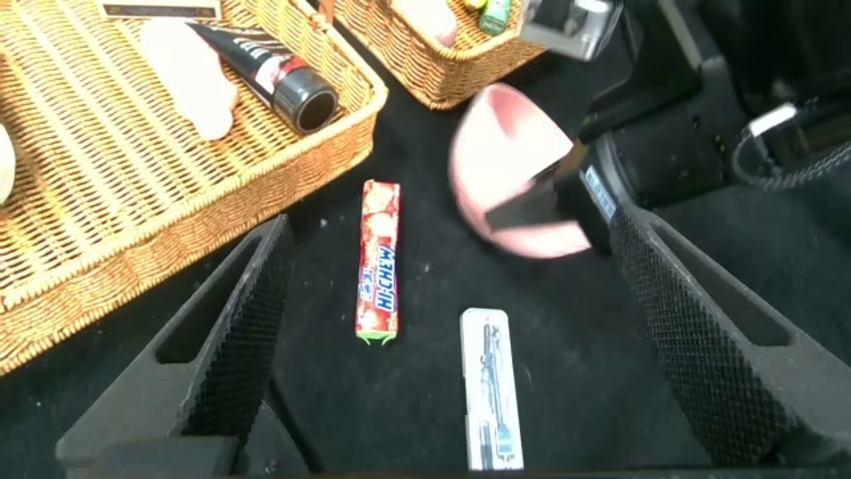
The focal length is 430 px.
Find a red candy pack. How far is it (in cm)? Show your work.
Position in the image: (376, 319)
Edges: (361, 261), (394, 262)
Size in the image = √((394 − 361)² + (262 − 261)²) = 33 px
Actual size ≈ 2.5 cm
Depth = focal length × actual size / size in the image = 430 × 2.5 / 33 = 32.6 cm
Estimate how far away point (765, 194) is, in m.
0.485
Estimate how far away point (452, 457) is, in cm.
28.5
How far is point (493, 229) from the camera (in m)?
0.287
